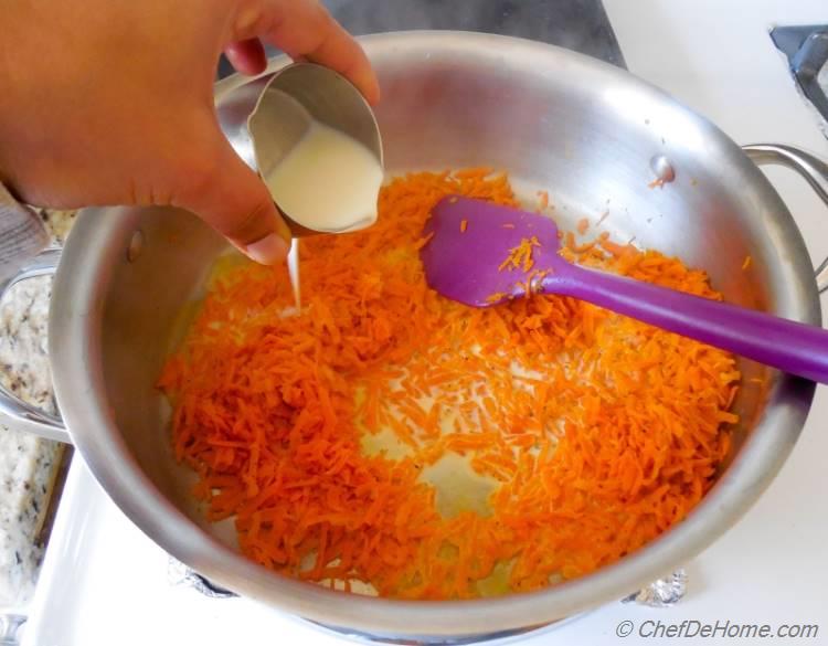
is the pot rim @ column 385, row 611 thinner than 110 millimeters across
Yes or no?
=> no
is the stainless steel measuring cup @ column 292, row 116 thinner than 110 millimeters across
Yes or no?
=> yes
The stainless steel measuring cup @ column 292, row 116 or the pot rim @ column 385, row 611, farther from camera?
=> the stainless steel measuring cup
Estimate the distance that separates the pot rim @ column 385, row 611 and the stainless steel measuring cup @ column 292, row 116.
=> 8.1 inches
